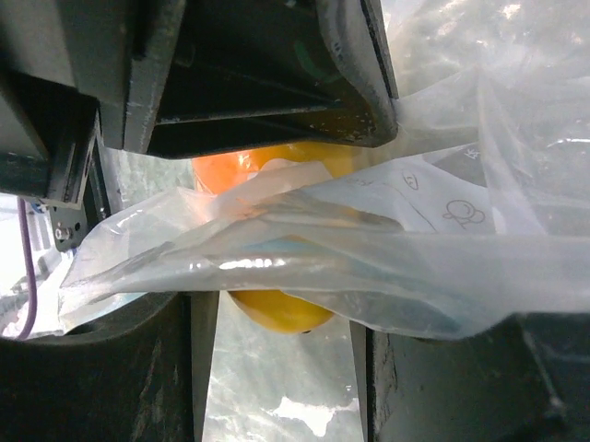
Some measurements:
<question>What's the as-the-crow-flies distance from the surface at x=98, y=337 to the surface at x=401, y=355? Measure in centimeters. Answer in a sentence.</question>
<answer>distance from the surface at x=98, y=337 to the surface at x=401, y=355 is roughly 6.0 cm</answer>
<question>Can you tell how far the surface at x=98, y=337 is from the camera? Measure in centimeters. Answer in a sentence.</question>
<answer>The z-distance from the camera to the surface at x=98, y=337 is 6.5 cm.</answer>
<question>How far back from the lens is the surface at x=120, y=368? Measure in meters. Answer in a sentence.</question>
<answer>Seen from the camera, the surface at x=120, y=368 lies at a depth of 0.063 m.</answer>
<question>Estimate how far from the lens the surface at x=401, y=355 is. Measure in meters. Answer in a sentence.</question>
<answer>The surface at x=401, y=355 is at a depth of 0.078 m.</answer>
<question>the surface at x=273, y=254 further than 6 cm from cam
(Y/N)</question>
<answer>Y.</answer>
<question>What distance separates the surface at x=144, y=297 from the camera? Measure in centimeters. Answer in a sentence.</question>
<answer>Seen from the camera, the surface at x=144, y=297 lies at a depth of 9.7 cm.</answer>
